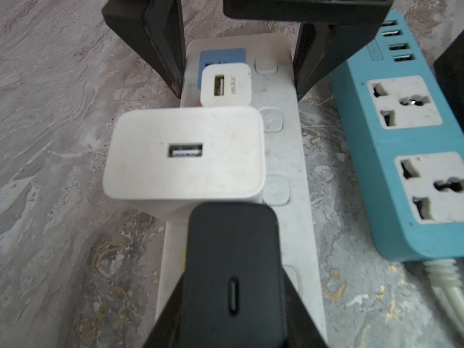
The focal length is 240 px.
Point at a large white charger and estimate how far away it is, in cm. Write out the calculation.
Location: (183, 154)
Edges: (105, 168), (265, 162)
Size in the image = sqrt((265 - 105)^2 + (168 - 162)^2) = 160 px
True size: about 5.1 cm
Distance = focal length * true size / size in the image = 240 * 5.1 / 160 = 7.7 cm
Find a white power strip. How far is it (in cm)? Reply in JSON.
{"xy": [287, 154], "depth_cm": 13.3}
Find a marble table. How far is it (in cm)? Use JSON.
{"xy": [11, 147], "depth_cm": 19.5}
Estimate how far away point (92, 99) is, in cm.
20.7
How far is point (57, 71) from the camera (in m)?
0.23
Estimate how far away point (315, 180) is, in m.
0.16
